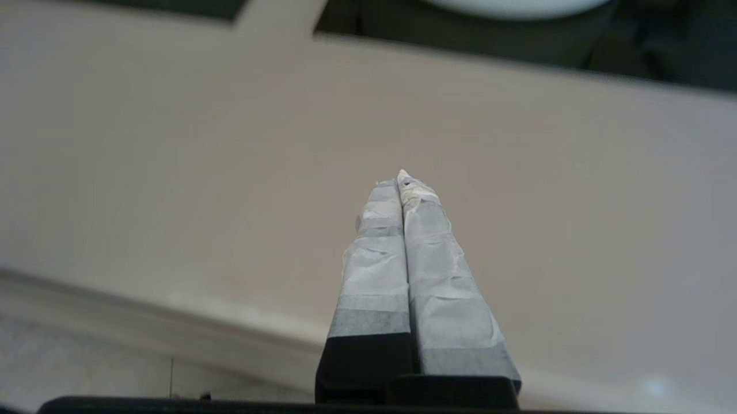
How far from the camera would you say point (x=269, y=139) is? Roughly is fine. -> It's 0.28 meters away.
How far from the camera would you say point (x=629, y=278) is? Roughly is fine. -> It's 0.23 meters away.
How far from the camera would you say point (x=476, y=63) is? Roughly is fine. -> It's 0.31 meters away.
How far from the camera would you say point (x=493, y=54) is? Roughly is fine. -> It's 0.32 meters away.
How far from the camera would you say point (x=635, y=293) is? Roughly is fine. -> It's 0.22 meters away.
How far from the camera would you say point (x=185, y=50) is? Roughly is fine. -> It's 0.33 meters away.
